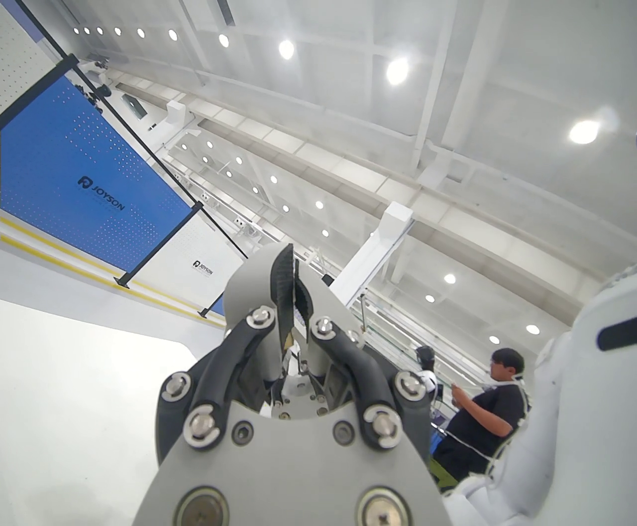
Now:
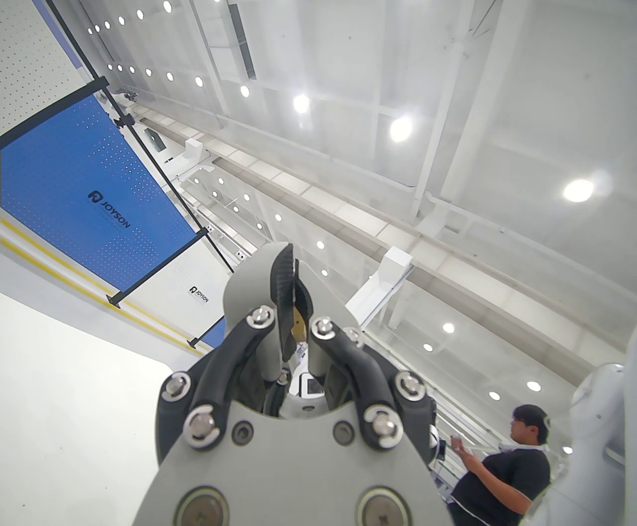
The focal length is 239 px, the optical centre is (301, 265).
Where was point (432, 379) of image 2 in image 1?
[433, 328]
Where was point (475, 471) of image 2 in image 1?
[468, 409]
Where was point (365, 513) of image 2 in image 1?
on the gripper
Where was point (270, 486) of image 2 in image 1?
on the gripper
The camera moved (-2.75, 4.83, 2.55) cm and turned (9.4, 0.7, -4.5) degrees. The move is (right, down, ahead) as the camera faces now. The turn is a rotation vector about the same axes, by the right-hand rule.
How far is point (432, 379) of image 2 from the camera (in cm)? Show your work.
Same point in image 1: (433, 328)
Lens distortion: small
Without the rotation = (433, 328) rotated by (-9.4, -0.7, 4.5) degrees = (430, 383)
Parallax in y = 383 − 379 = 4 px, too small to triangulate
Depth ≈ 592.0 cm
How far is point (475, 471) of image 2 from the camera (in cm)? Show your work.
Same point in image 1: (468, 409)
Lens distortion: too large to triangulate
Depth ≈ 105.0 cm
